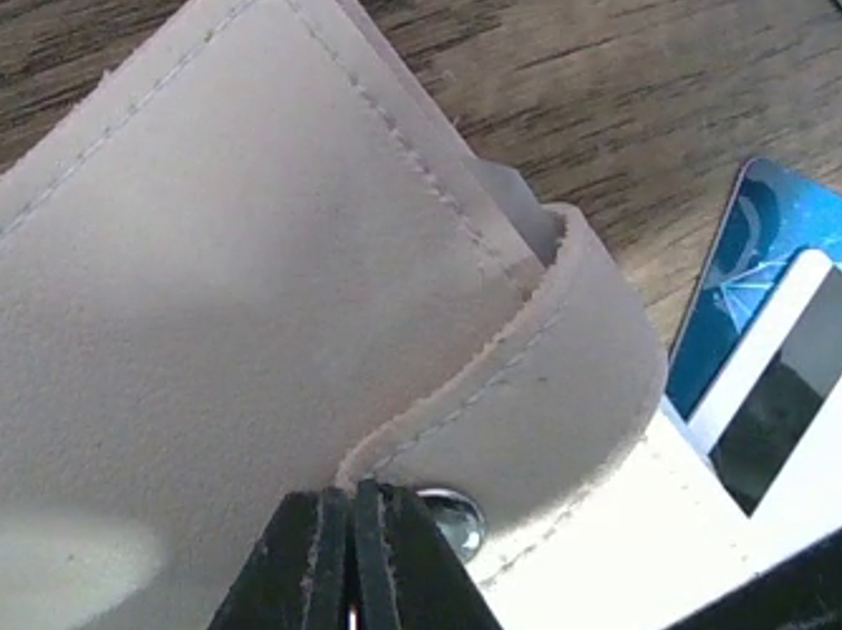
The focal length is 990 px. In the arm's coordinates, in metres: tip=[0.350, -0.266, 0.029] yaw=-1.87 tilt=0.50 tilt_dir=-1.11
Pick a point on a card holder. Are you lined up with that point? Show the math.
Card holder: at (248, 286)
Spot straight below the gripper: (289, 476)
Gap right in the picture: about -0.010 m
Gap up in the picture: about 0.026 m
Picture right, in the arm's axes = (cos(yaw), sin(yaw)) = (cos(-1.87), sin(-1.87)) = (-0.295, -0.956)
Picture up, in the arm's axes = (-sin(yaw), cos(yaw)) = (0.956, -0.295)
Move = gap right * picture right + gap up * picture up = -0.010 * (-0.295, -0.956) + 0.026 * (0.956, -0.295) = (0.028, 0.002) m
Target = tip + move = (0.350, -0.266) + (0.028, 0.002) = (0.378, -0.264) m
Distance to move = sqrt(0.028^2 + 0.002^2) = 0.028 m
Lined up (within 0.02 m)? 0.028 >= 0.02, so no
